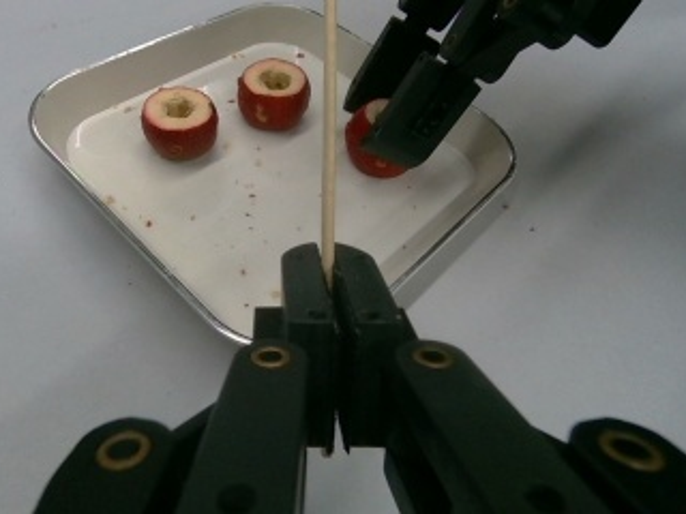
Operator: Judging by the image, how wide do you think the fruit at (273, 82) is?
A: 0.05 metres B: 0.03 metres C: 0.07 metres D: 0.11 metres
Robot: B
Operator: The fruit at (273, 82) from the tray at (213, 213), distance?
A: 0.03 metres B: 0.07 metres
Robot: B
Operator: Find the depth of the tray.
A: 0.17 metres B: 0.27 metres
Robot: A
